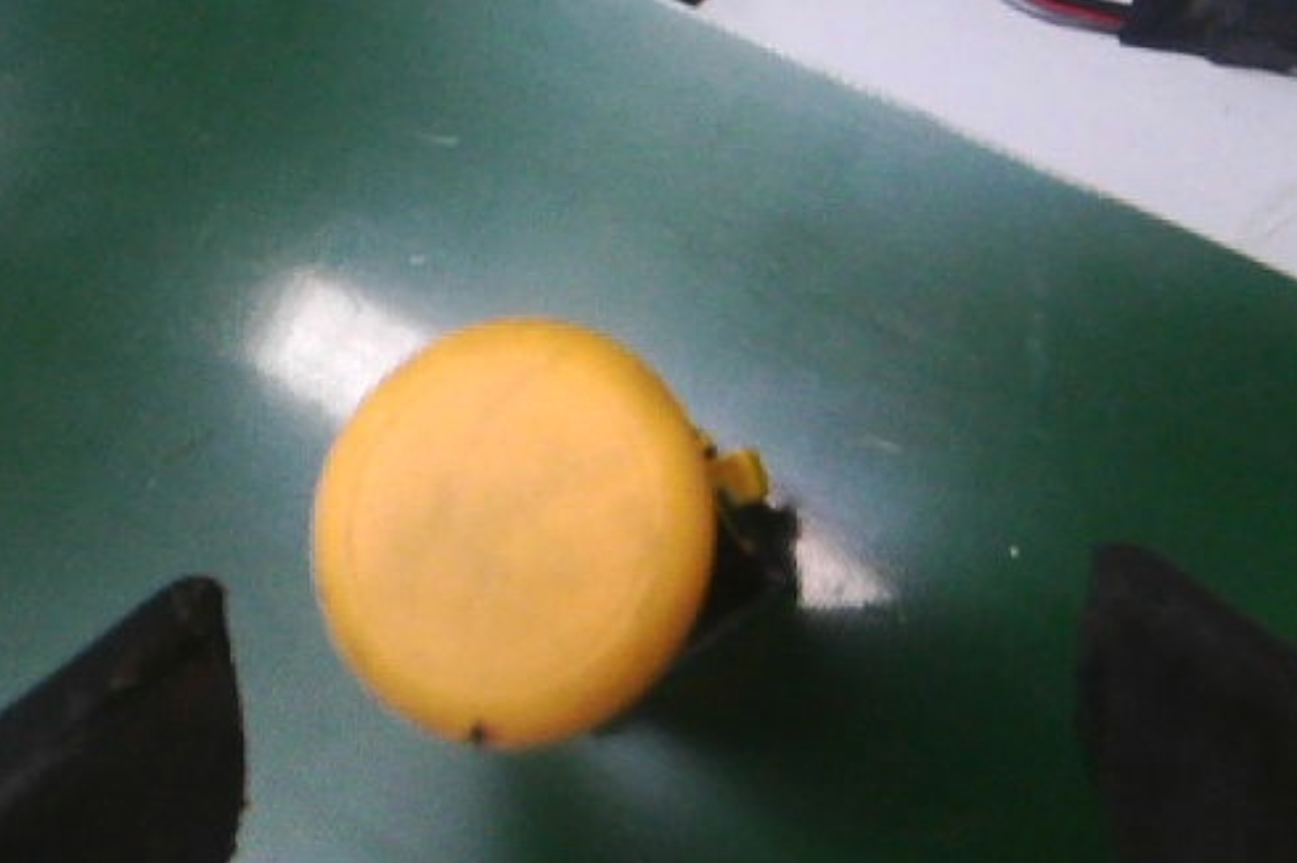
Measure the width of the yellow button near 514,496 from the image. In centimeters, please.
I'd put it at 3.8 cm.
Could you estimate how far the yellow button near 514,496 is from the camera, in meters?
Looks like 0.120 m.
